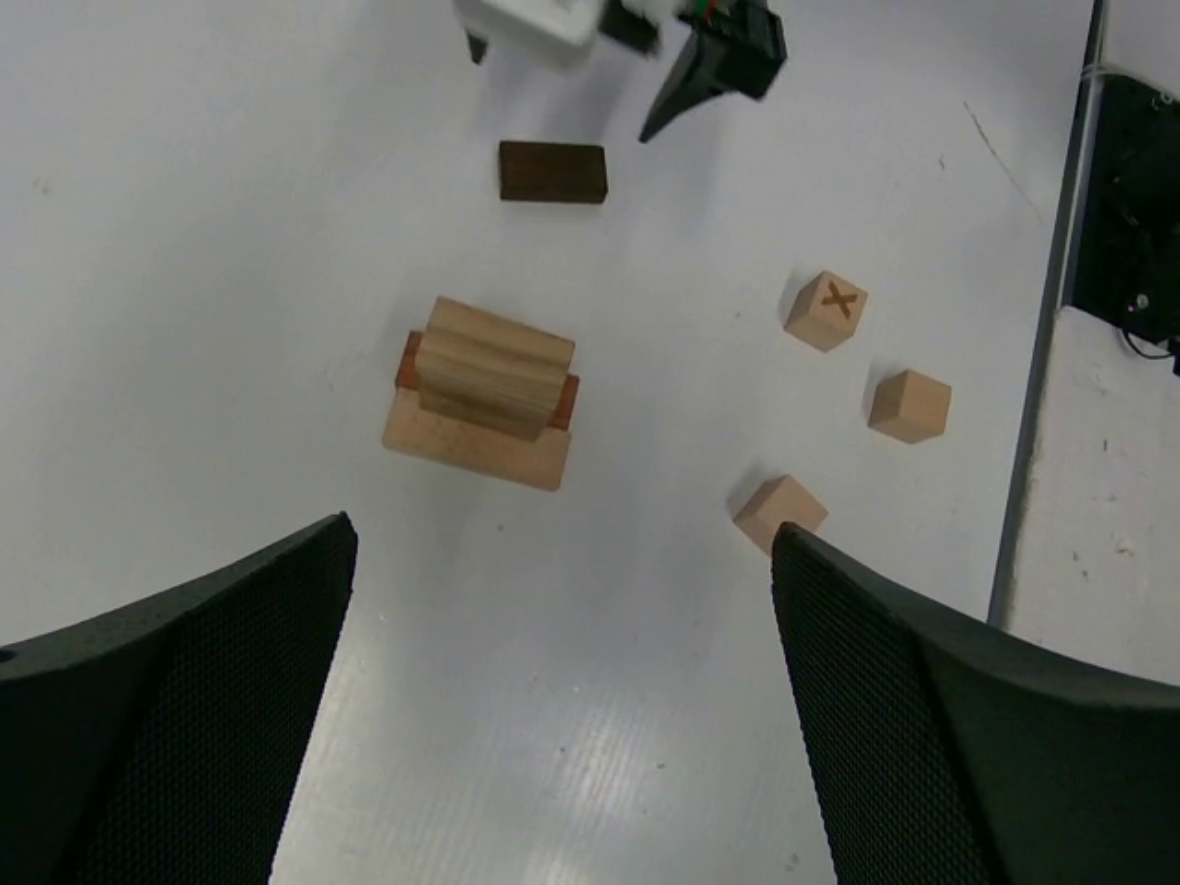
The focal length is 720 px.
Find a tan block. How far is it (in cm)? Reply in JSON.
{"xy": [911, 404], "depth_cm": 39.9}
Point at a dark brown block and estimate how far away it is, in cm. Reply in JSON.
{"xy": [539, 174], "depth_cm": 39.7}
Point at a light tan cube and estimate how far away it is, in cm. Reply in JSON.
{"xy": [780, 502], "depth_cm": 37.0}
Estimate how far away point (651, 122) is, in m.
0.336
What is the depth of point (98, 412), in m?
0.337
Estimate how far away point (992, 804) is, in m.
0.068
